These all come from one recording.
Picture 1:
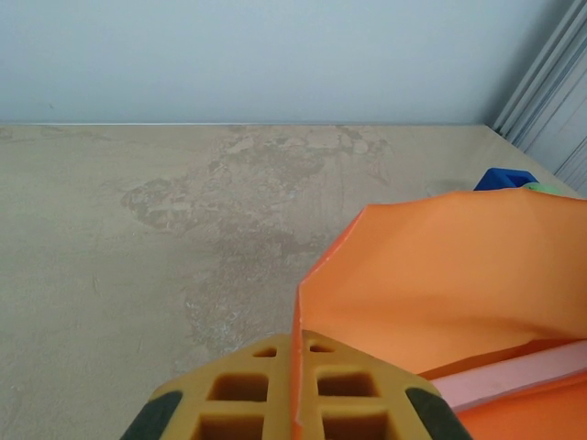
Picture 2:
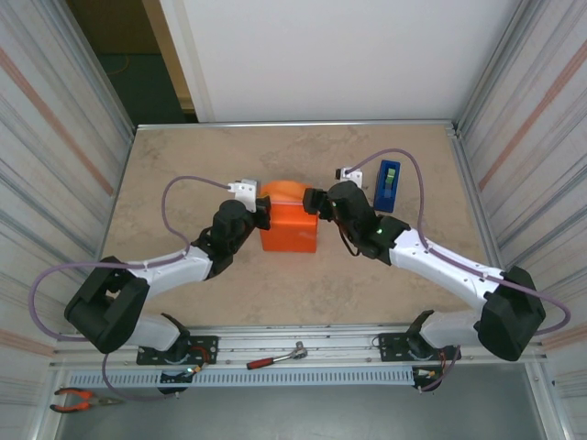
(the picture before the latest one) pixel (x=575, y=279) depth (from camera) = 4.5 in
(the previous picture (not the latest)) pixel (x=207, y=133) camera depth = 18.4 in
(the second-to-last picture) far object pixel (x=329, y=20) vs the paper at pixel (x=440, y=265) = Pixel (x=329, y=20)
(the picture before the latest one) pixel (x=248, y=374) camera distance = 2.8 in
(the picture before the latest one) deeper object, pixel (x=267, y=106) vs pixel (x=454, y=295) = Pixel (x=267, y=106)
